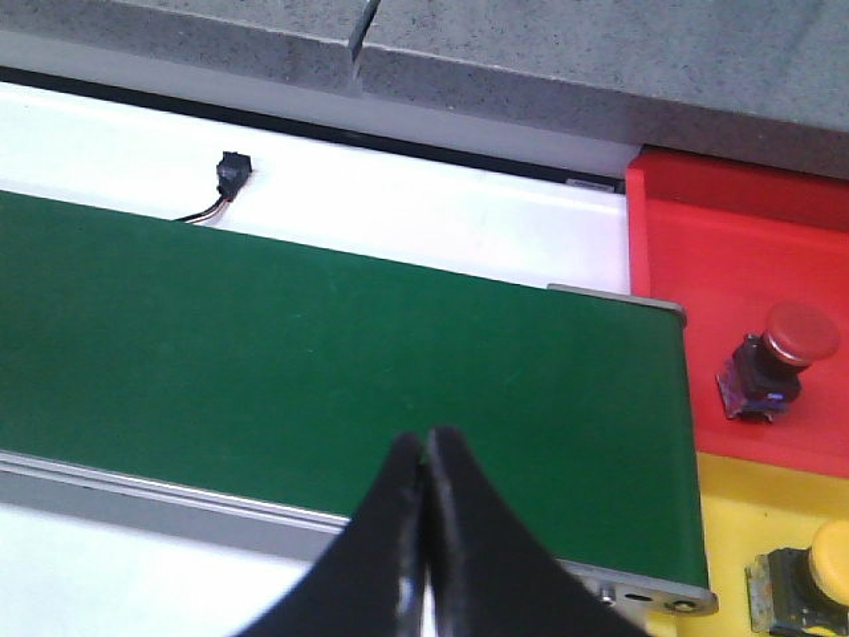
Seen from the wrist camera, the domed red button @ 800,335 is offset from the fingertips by 20 cm right.
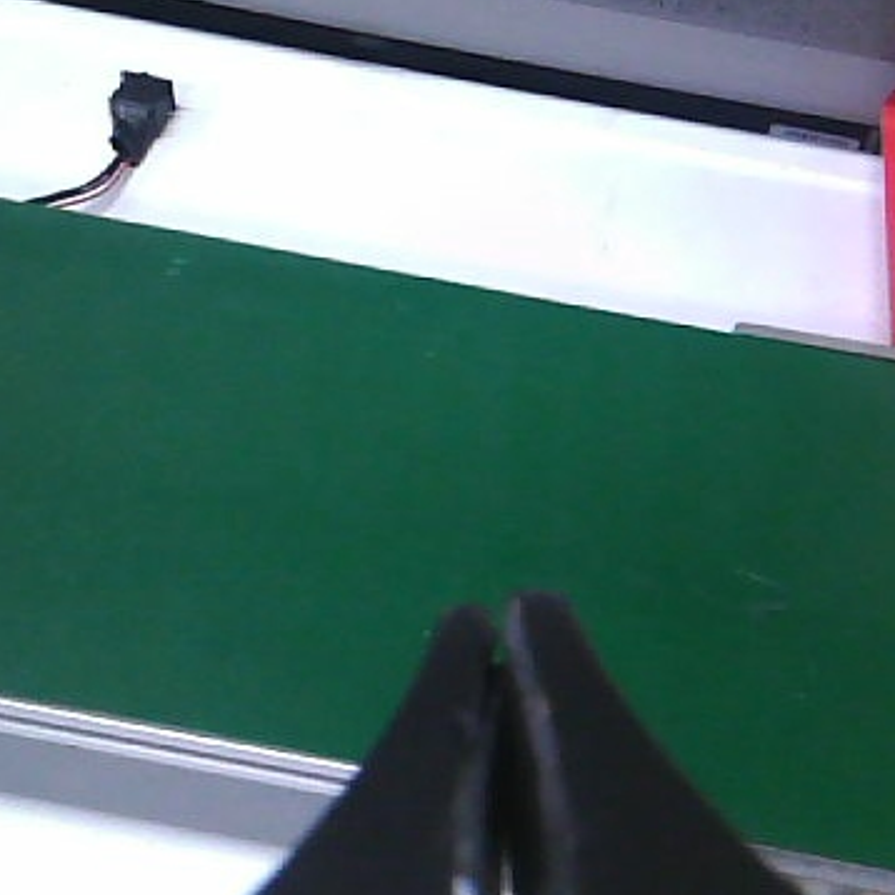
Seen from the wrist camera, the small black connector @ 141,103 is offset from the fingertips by 15 cm left.
